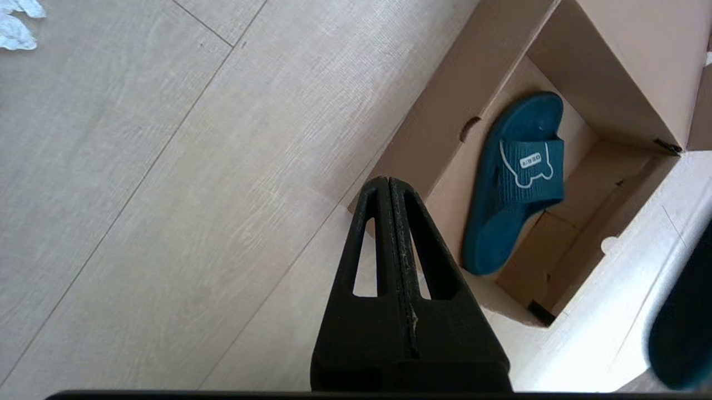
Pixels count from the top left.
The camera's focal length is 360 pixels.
**Question:** Is the shoebox's pixel x-coordinate less than half the image width?
**Answer:** no

**Question:** If one sentence says the slipper is not left of centre and another says the slipper is not right of centre, which sentence is correct, the second or the first?
**Answer:** the first

**Question:** Should a planner that only sees the right half of the picture be able to grasp the slipper?
**Answer:** yes

